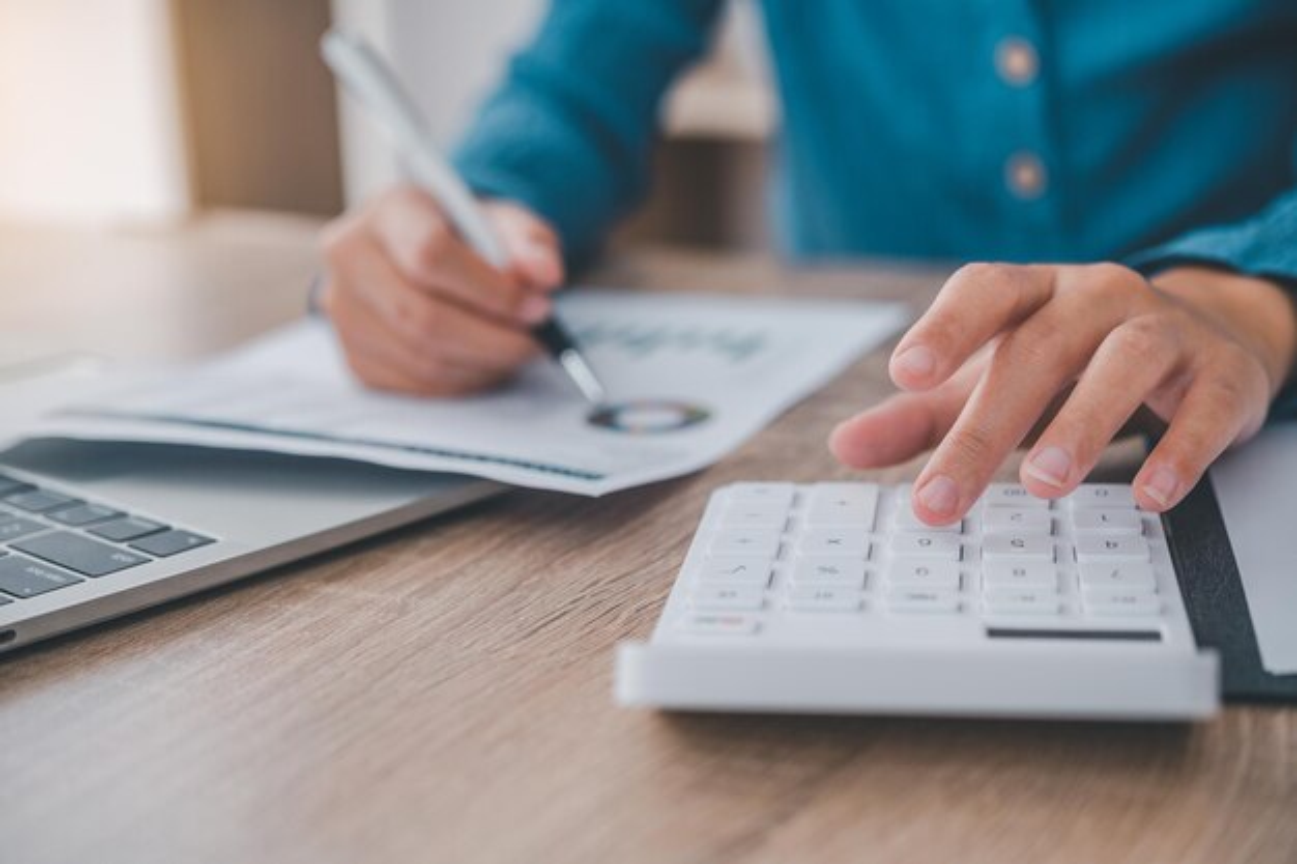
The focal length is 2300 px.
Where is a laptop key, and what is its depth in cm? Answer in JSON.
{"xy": [79, 554], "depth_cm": 59.3}
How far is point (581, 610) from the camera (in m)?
0.572
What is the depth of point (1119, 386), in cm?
58.4
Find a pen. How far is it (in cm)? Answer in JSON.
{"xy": [442, 179], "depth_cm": 79.6}
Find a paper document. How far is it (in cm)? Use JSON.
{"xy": [527, 421], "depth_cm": 71.2}
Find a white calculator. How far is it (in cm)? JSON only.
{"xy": [923, 608], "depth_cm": 51.4}
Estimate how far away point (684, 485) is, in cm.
65.7
